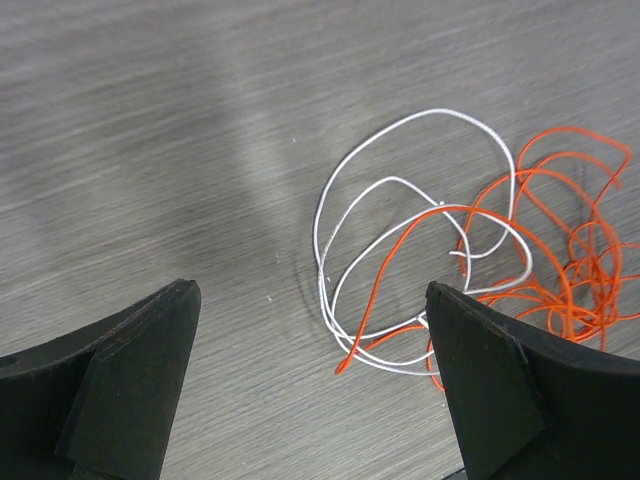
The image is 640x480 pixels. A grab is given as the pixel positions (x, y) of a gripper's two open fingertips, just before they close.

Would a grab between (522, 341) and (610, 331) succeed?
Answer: No

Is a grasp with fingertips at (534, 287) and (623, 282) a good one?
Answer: Yes

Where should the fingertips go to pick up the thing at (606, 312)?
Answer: [[535, 312], [632, 272]]

